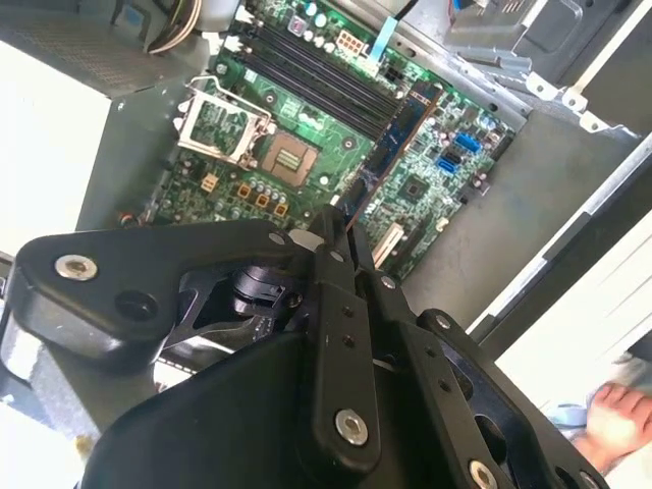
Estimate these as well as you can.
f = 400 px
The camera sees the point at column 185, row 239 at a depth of 9.2 centimeters.
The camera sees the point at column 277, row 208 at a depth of 36.4 centimeters.
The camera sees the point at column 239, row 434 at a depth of 6.2 centimeters.
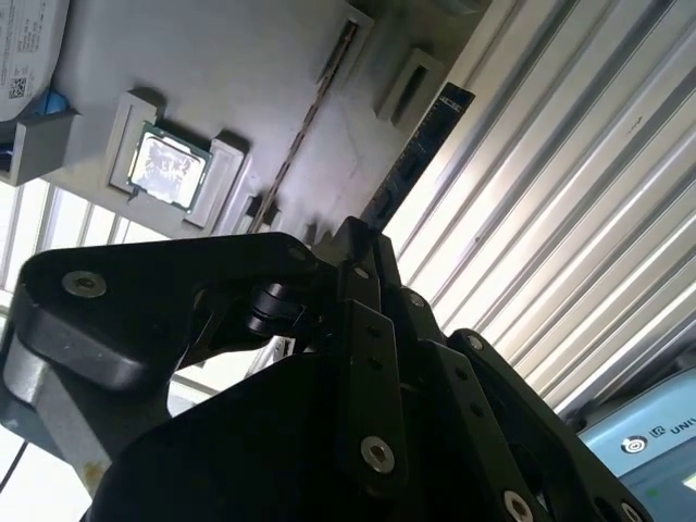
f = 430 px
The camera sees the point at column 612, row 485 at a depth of 8.0 centimeters.
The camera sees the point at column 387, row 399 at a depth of 7.4 centimeters.
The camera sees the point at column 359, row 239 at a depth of 14.7 centimeters.
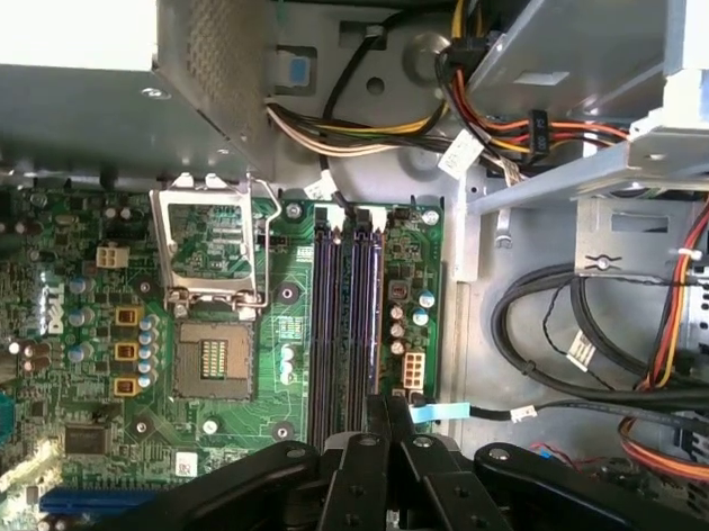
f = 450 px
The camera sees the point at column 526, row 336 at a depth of 25.3 centimeters.
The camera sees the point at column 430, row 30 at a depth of 24.2 centimeters.
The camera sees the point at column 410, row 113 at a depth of 24.3 centimeters.
